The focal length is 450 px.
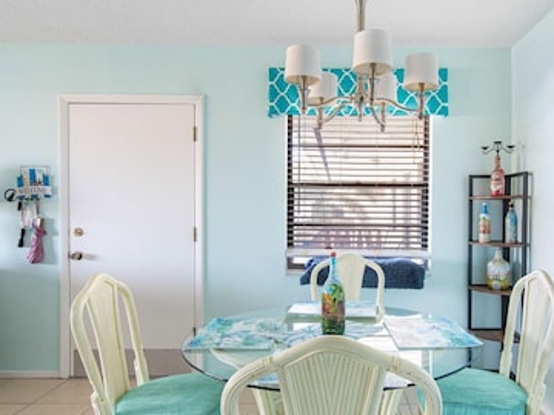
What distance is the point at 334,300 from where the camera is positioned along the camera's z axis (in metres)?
1.64

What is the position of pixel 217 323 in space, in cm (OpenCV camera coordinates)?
(-25, 51, 199)

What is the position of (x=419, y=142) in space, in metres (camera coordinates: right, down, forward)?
(1.05, -0.48, 3.19)

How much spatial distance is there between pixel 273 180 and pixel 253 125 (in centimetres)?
42

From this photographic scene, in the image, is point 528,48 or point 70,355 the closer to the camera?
point 528,48

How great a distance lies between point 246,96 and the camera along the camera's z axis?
329 centimetres

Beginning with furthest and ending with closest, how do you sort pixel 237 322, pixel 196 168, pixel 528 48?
pixel 196 168
pixel 528 48
pixel 237 322

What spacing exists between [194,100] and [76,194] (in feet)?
3.52

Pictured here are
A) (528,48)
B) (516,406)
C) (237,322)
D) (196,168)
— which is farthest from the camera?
(196,168)

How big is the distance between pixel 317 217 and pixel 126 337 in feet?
5.33

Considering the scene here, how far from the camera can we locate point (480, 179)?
307 centimetres

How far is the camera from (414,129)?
10.5 ft

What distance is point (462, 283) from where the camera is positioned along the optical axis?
3.07 m

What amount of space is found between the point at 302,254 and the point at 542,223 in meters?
1.59

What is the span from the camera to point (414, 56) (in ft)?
5.51

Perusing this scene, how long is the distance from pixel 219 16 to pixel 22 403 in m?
2.69

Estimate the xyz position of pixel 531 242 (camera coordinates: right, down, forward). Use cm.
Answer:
(163, 22, 267)

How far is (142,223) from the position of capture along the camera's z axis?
3.37 meters

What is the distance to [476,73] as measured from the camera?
10.1 ft

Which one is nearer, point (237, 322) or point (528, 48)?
point (237, 322)

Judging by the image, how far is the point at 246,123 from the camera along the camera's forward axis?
3.29 metres

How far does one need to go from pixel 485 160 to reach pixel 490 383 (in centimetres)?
183

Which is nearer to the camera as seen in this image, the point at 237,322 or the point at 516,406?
the point at 516,406
